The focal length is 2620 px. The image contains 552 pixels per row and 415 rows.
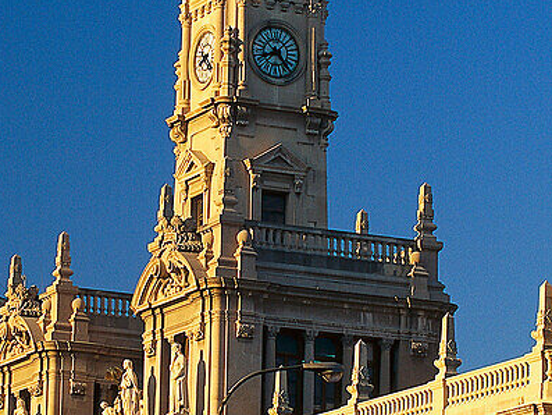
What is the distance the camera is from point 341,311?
79.4 meters

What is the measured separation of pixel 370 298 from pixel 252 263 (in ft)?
14.2

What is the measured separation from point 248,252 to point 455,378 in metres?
13.6

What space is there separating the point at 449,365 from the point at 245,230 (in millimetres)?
8429

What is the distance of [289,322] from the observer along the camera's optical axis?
78.4 m

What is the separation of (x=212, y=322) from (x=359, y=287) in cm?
516

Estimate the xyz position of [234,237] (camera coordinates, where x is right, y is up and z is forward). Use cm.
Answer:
(-124, -89, 7818)

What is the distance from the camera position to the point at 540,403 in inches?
2375

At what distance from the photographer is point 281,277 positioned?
7864cm

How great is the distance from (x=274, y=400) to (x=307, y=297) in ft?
17.8

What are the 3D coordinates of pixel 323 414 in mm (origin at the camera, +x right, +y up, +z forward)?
(1280, -5595, 71008)

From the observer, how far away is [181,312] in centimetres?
7924

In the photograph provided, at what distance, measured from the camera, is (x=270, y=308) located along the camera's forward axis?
256 ft

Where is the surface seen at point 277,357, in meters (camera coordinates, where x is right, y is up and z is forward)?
(0.04, -4.47, 78.43)

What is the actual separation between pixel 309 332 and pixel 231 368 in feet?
10.0

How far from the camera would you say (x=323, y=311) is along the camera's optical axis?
259ft

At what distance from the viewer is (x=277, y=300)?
256 ft
